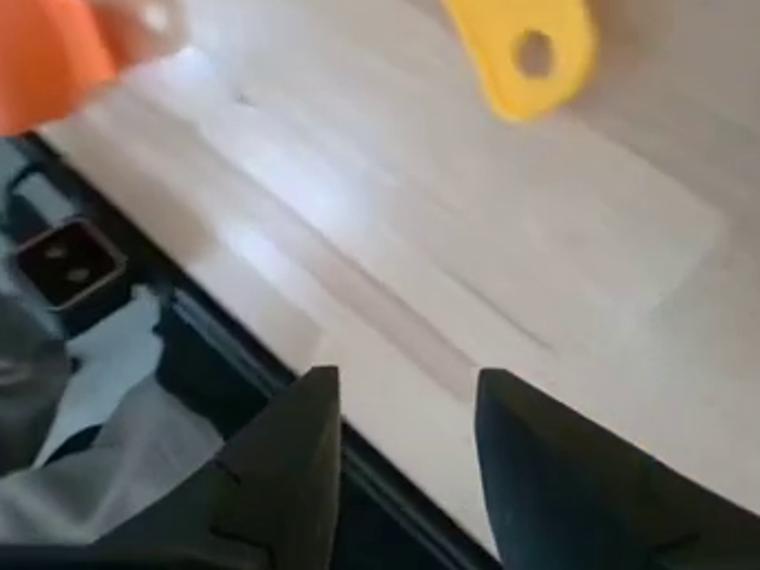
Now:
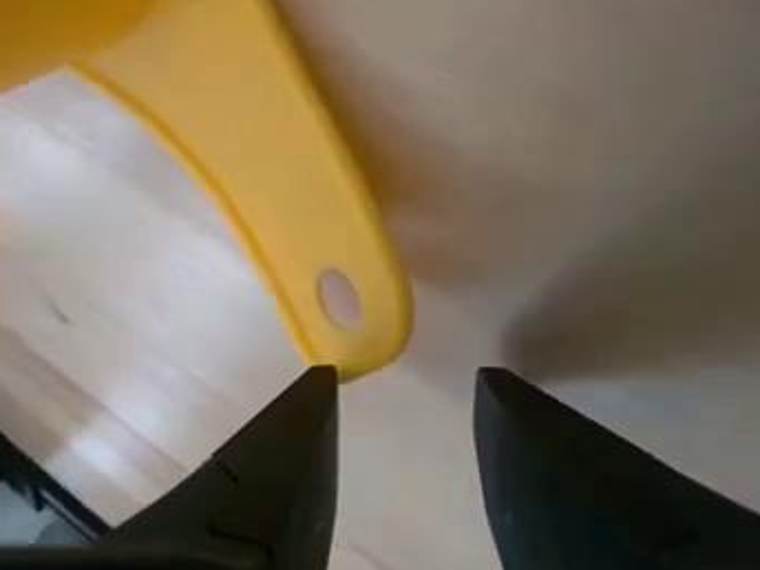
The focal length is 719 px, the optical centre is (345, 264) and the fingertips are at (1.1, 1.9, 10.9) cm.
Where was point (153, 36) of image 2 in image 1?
out of view
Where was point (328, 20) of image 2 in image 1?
out of view
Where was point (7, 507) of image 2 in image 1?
[142, 305]
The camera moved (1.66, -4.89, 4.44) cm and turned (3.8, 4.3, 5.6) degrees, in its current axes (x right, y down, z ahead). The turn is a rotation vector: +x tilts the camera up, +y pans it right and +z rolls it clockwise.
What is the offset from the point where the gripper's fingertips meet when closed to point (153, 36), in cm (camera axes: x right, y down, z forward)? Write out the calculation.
Same point in image 1: out of view, so can't triangulate
Estimated depth ≈ 11.1 cm
Right of the camera = (x - centre x) × depth / focal length = (153 - 345) × 11.1 / 719 = -3.0 cm
Down from the camera = (y - centre y) × depth / focal length = (36 - 264) × 11.1 / 719 = -3.5 cm
From the fingertips = (right, down, depth) - fingertips = (-3.0, -3.5, 11.1) - (1.1, 1.9, 10.9) = (-4.1, -5.4, 0.2) cm
Would the fingertips close on that exact spot? no
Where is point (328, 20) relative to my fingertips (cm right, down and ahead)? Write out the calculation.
Same point in image 1: out of view, so can't triangulate
Estimated depth ≈ 9.8 cm
Right of the camera = (x - centre x) × depth / focal length = (328 - 345) × 9.8 / 719 = -0.2 cm
Down from the camera = (y - centre y) × depth / focal length = (20 - 264) × 9.8 / 719 = -3.3 cm
From the fingertips = (right, down, depth) - fingertips = (-0.2, -3.3, 9.8) - (1.1, 1.9, 10.9) = (-1.3, -5.2, -1.1) cm
Would the fingertips close on that exact spot? no
